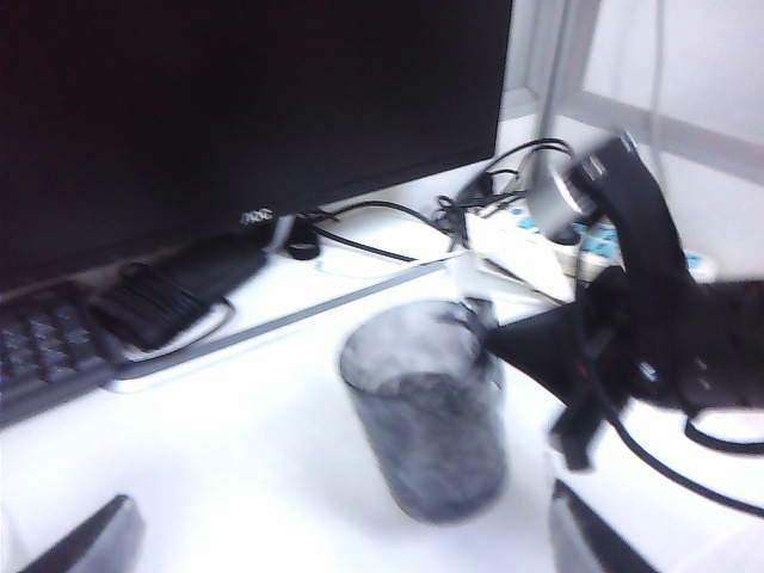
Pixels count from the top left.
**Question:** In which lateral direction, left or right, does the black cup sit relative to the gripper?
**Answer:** right

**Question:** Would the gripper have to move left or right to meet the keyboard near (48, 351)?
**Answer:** left

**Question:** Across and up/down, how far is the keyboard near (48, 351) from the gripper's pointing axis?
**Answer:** 24.5 centimeters left; 15.5 centimeters down

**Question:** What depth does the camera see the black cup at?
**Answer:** 25.1 centimeters

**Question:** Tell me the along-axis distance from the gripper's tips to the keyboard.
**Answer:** 26.0 centimeters

